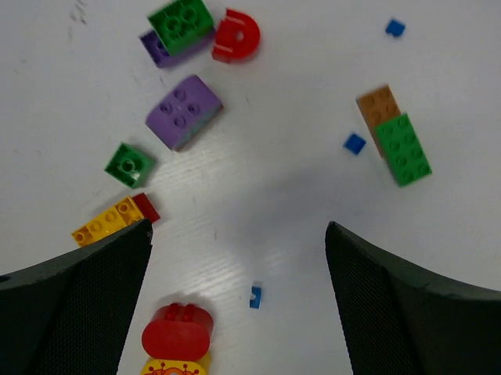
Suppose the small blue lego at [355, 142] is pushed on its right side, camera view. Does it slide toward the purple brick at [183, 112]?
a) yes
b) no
a
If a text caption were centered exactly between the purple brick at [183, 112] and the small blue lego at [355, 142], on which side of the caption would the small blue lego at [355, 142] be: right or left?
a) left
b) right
b
